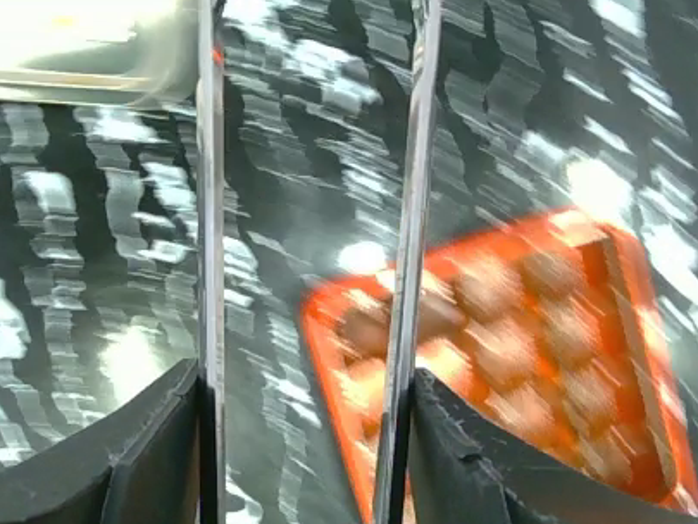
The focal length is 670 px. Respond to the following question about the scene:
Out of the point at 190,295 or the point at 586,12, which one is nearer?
the point at 190,295

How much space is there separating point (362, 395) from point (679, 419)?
224mm

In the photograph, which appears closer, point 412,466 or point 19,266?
point 412,466

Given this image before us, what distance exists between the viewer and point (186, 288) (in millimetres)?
409

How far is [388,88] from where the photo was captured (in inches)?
16.66

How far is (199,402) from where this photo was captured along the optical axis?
12.9 centimetres

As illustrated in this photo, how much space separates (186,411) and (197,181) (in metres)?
0.297

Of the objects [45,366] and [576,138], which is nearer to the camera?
[45,366]

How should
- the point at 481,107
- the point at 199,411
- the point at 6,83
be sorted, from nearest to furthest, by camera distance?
the point at 199,411 → the point at 6,83 → the point at 481,107

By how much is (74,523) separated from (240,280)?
0.351m

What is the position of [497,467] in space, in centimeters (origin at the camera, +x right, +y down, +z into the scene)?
(1.9, 2.7, 8.8)

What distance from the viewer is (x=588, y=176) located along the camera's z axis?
1.444 feet

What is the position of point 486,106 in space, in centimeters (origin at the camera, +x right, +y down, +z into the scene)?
(8.6, -9.7, 43.1)

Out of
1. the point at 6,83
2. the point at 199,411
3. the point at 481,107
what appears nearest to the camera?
the point at 199,411

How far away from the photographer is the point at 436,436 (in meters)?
0.111

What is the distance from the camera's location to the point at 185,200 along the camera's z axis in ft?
1.339

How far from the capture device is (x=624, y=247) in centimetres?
38.6

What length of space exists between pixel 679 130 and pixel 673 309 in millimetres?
117

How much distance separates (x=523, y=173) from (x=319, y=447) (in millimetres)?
216

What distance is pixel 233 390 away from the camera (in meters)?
0.413

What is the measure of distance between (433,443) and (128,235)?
1.081 feet

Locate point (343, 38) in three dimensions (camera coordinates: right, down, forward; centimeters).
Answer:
(-0.4, -13.7, 41.9)

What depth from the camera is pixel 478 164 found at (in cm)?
43.1
